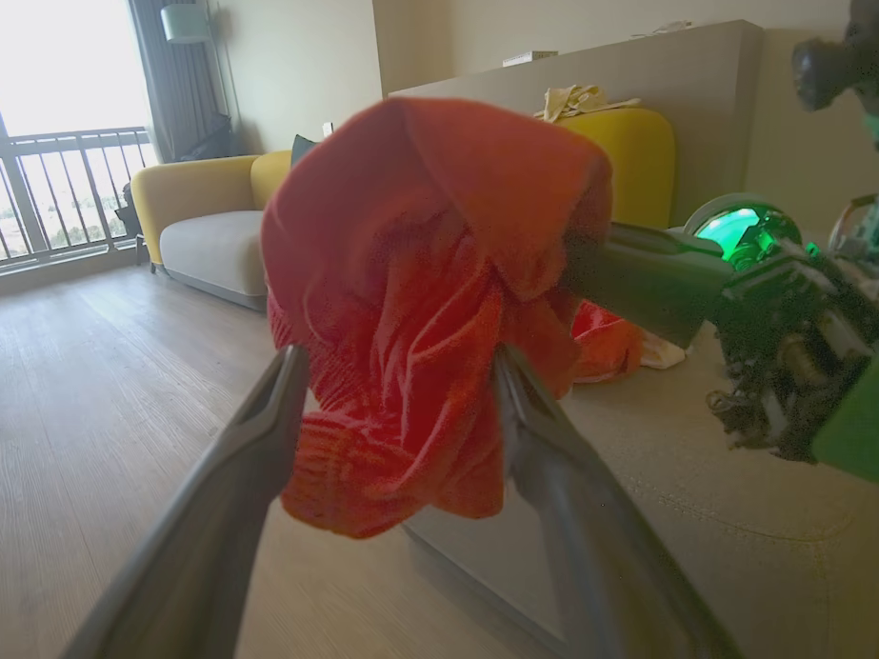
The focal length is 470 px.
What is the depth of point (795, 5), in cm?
129.8
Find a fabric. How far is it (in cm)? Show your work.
Position in the image: (175, 62)
Endpoints: (143, 68), (206, 54)
Apparent span = sqrt((206 - 143)^2 + (68 - 54)^2) = 65 px
Physical span: about 42.7 cm
Distance = focal length * physical span / apparent span = 470 * 42.7 / 65 = 308.8 cm
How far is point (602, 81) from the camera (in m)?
1.475
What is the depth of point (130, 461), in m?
1.072
